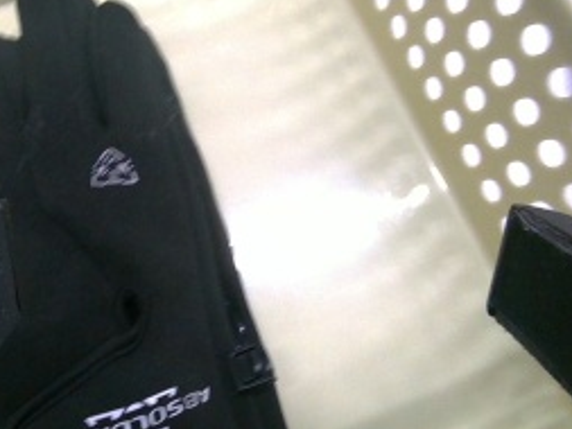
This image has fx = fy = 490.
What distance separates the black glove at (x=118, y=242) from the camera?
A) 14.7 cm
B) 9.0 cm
A

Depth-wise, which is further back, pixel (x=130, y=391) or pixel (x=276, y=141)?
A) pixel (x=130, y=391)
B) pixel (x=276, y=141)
B

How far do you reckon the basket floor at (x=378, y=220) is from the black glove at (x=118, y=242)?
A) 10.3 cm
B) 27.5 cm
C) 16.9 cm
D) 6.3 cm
A

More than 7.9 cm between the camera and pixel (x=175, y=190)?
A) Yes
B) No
A

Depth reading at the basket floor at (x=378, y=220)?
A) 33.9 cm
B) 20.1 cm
B

